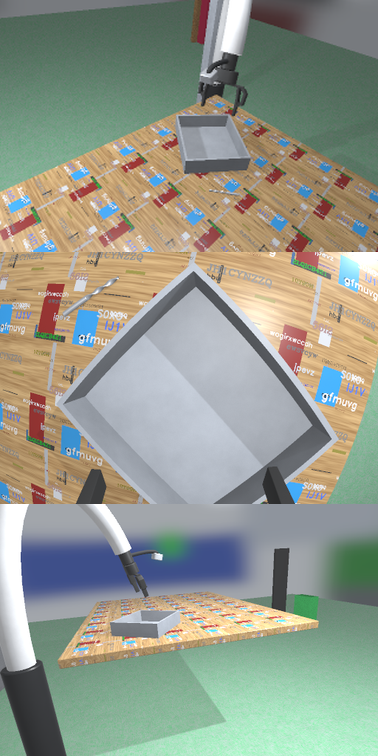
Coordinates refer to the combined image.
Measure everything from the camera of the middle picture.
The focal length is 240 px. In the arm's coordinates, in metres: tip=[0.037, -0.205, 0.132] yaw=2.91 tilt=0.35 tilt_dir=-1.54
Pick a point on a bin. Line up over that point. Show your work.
Bin: pixel (196, 407)
Spot straight below the gripper: (195, 419)
Error right in the picture ≈ 0.001 m
Error up in the picture ≈ 0.013 m
Picture right, in the arm's axes = (cos(yaw), sin(yaw)) = (cos(2.91), sin(2.91)) = (-0.973, 0.230)
Picture up, in the arm's axes = (-sin(yaw), cos(yaw)) = (-0.230, -0.973)
Move = error right * picture right + error up * picture up = 0.001 * (-0.973, 0.230) + 0.013 * (-0.230, -0.973) = (-0.004, -0.012) m
Target = tip + move = (0.037, -0.205) + (-0.004, -0.012) = (0.033, -0.217) m
Length of the move = sqrt((-0.004)^2 + (-0.012)^2) = 0.013 m
Already lined up (within 0.02 m)? 0.013 < 0.02, so yes
